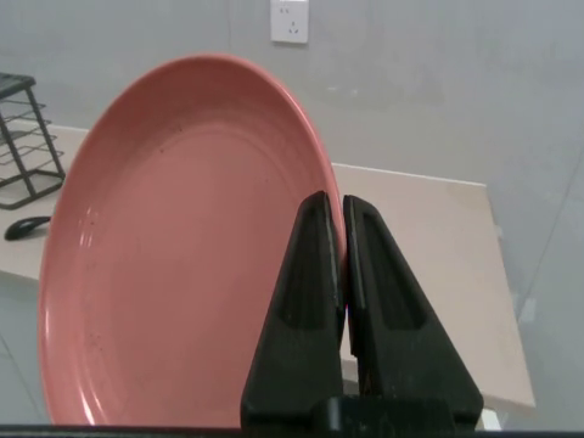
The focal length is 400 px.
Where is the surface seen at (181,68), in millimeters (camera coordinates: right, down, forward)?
(-46, -62, 166)

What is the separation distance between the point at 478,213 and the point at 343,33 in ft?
1.514

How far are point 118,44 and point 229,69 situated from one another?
1.026 metres

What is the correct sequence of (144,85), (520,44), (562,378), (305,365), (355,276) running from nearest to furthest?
(305,365), (355,276), (144,85), (520,44), (562,378)

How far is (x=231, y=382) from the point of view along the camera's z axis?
0.151 meters

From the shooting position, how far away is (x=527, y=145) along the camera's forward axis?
811 millimetres

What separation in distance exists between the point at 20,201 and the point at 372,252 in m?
0.865

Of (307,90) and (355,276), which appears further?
(307,90)

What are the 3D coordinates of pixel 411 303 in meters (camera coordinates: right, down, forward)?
(0.026, 0.019, 0.087)

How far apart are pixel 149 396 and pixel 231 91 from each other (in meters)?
0.133

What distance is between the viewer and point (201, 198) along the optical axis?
0.177m

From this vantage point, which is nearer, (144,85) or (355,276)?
(355,276)

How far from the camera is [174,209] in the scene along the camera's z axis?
0.608 ft

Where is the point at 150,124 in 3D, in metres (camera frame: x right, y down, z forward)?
(-0.067, -0.045, 0.191)

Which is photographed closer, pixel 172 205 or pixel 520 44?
pixel 172 205

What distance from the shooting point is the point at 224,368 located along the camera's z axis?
15.5 centimetres

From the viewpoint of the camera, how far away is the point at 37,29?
3.530 feet

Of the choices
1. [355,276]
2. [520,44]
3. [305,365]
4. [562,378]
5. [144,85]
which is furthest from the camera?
[562,378]

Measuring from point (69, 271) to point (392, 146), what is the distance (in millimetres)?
808

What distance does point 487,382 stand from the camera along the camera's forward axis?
44.0cm

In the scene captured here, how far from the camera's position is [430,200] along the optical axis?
836mm

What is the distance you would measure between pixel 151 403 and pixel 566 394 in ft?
4.292

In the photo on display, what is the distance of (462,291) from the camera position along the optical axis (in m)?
0.581
